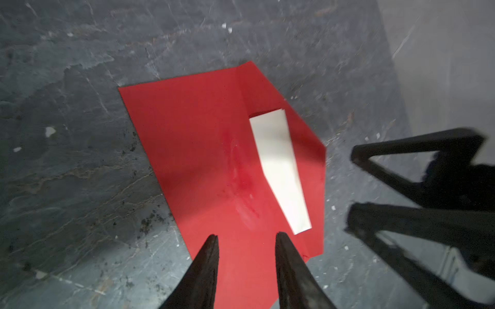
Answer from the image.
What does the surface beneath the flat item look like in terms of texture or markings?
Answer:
Dark grey, stone-like, with pale specks and streaks
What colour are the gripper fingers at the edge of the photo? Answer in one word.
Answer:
Black
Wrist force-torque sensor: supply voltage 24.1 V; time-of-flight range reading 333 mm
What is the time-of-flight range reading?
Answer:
The time-of-flight range reading is 333 mm.
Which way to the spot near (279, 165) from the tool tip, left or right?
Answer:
Right
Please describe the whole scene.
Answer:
A flat, folded red item with a white strip on it lies on a dark, speckled, stone-like surface. Black gripper fingers reach in from the bottom and the right side, and a plain grey area shows in the top right corner.
